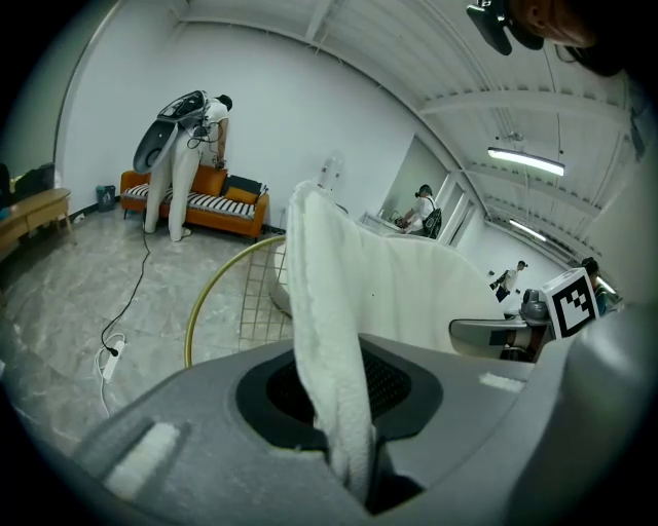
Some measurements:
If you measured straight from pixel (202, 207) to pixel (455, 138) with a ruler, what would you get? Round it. 4.0 metres
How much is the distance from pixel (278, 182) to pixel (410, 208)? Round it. 2.5 metres
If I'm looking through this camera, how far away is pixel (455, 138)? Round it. 2.0 metres
